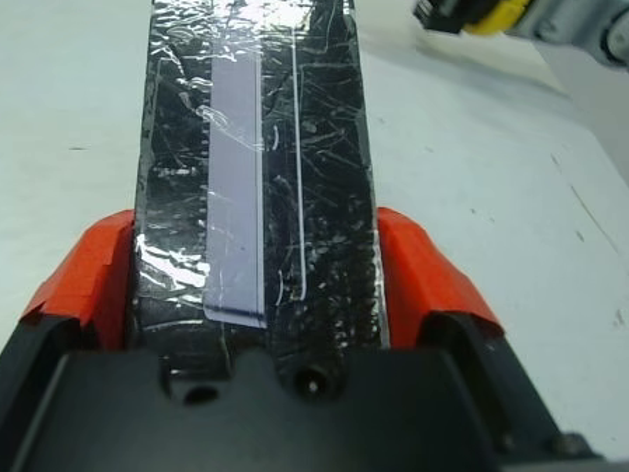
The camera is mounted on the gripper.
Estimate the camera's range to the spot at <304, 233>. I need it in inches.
I'd say 4.1 in.
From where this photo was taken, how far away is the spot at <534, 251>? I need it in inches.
I'd estimate 8.2 in.
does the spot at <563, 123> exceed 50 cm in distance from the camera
no
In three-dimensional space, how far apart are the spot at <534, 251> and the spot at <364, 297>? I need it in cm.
Close to 14.1 cm.
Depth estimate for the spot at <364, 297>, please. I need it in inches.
The depth is 3.9 in.
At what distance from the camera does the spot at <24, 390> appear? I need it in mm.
I'd estimate 60 mm.
